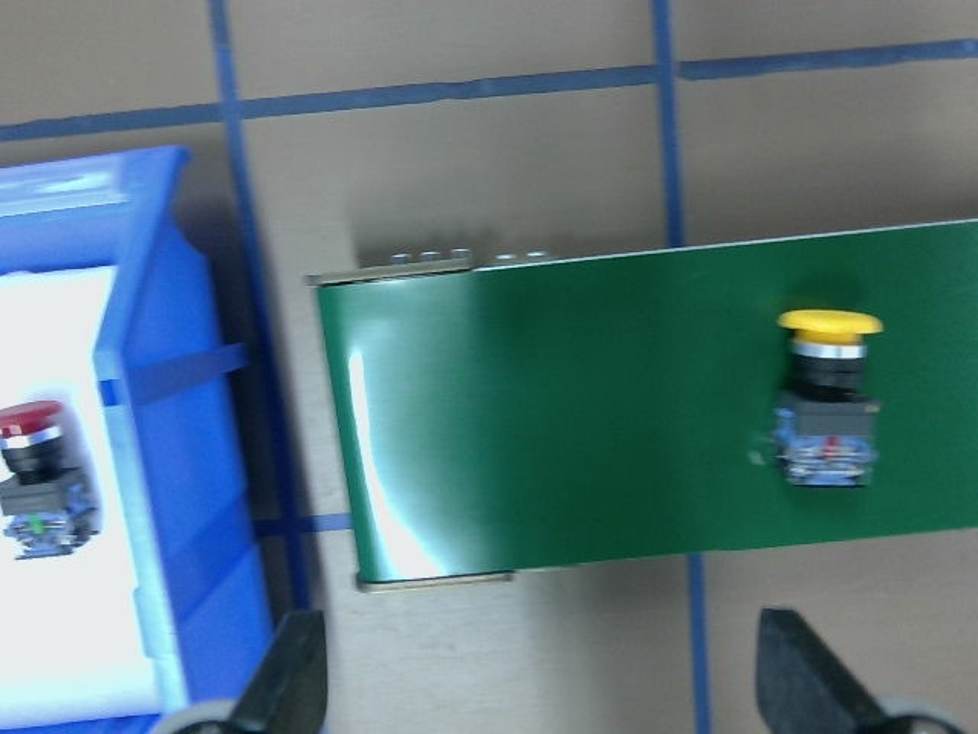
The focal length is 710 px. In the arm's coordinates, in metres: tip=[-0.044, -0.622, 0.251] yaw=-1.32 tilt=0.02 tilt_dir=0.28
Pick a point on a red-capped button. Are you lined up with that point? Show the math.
Red-capped button: at (25, 419)
Going straight down, the gripper lands at: (521, 452)
Gap right in the image ≈ -0.248 m
Gap up in the image ≈ 0.021 m
Image right, in the arm's axes = (cos(yaw), sin(yaw)) = (cos(-1.32), sin(-1.32)) = (0.248, -0.969)
Image up, in the arm's axes = (-sin(yaw), cos(yaw)) = (0.969, 0.248)
Move = gap right × image right + gap up × image up = -0.248 × (0.248, -0.969) + 0.021 × (0.969, 0.248) = (-0.041, 0.246) m
Goal = tip + move = (-0.044, -0.622) + (-0.041, 0.246) = (-0.085, -0.376) m
Distance to move = √((-0.041)² + 0.246²) = 0.249 m
Lined up (within 0.02 m)? 0.249 ≥ 0.02, so no
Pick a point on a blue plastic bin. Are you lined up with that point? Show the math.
Blue plastic bin: at (86, 213)
Going straight down, the gripper lands at: (521, 452)
Gap right in the image ≈ -0.203 m
Gap up in the image ≈ 0.120 m
Image right, in the arm's axes = (cos(yaw), sin(yaw)) = (cos(-1.32), sin(-1.32)) = (0.248, -0.969)
Image up, in the arm's axes = (-sin(yaw), cos(yaw)) = (0.969, 0.248)
Move = gap right × image right + gap up × image up = -0.203 × (0.248, -0.969) + 0.120 × (0.969, 0.248) = (0.066, 0.226) m
Goal = tip + move = (-0.044, -0.622) + (0.066, 0.226) = (0.022, -0.396) m
Distance to move = √(0.066² + 0.226²) = 0.235 m
Lined up (within 0.02 m)? 0.235 ≥ 0.02, so no
